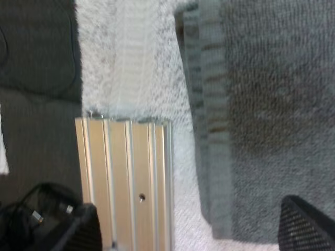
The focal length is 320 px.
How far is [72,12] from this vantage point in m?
0.230

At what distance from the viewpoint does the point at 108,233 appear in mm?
263

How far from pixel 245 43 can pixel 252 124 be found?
1.79 inches

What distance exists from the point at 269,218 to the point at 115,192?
0.118 meters

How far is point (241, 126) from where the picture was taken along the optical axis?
18.8 cm

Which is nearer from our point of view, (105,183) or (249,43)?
(249,43)

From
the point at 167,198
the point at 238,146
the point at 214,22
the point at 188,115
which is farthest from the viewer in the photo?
the point at 167,198

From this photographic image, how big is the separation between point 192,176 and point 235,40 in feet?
0.347

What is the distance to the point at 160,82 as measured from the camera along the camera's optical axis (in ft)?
0.736

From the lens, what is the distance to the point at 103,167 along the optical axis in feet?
0.812

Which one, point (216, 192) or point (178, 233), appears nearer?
point (216, 192)

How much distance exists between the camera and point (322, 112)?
16.9 centimetres

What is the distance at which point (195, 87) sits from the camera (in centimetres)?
19.4

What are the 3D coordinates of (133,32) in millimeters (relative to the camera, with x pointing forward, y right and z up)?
(221, -28, 68)

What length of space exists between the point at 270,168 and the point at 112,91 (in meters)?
0.126

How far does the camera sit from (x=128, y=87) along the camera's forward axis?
0.234m

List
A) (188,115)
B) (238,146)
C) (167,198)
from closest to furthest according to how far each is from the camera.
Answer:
(238,146), (188,115), (167,198)

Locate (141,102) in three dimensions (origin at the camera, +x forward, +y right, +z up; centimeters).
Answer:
(23.3, -2.4, 2.1)

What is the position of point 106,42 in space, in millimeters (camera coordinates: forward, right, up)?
(231, -49, 64)

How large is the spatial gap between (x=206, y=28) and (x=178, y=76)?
49 millimetres

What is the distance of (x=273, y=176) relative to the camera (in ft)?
0.619

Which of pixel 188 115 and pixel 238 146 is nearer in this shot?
pixel 238 146

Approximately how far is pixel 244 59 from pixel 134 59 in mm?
84
